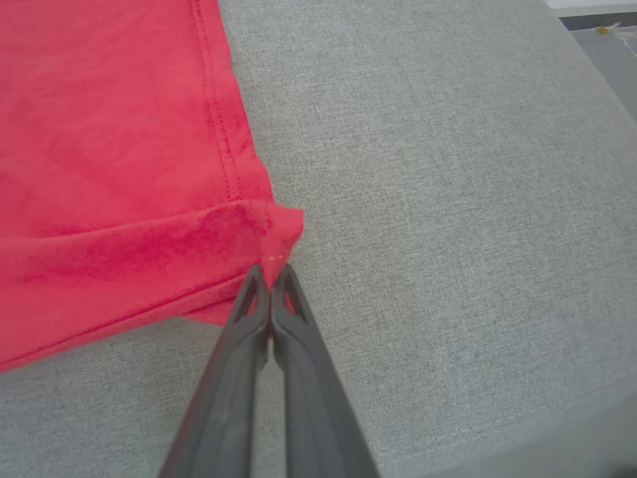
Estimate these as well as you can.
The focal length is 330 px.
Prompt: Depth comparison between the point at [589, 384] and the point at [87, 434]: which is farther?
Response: the point at [589, 384]

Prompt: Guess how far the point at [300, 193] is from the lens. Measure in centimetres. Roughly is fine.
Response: 18cm

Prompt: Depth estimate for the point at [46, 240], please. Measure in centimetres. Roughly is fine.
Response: 14cm

